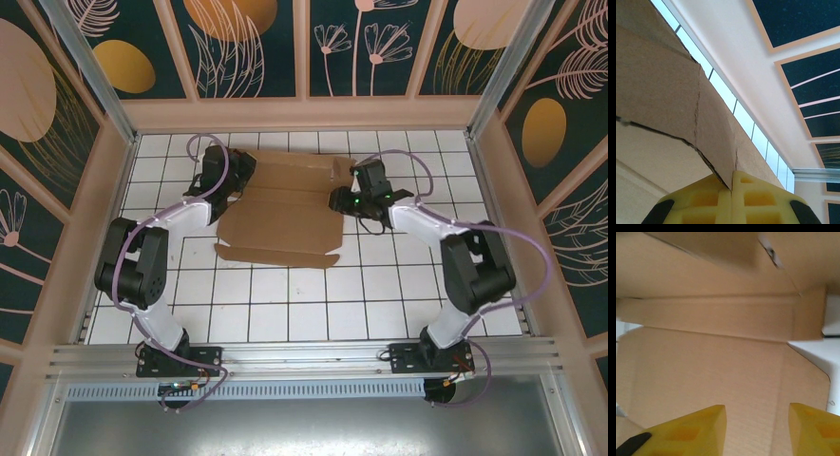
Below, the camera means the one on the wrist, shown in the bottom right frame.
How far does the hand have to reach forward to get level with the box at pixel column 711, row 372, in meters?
0.124 m in the pointing direction.
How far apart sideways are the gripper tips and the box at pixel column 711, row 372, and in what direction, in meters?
0.054 m left, approximately.
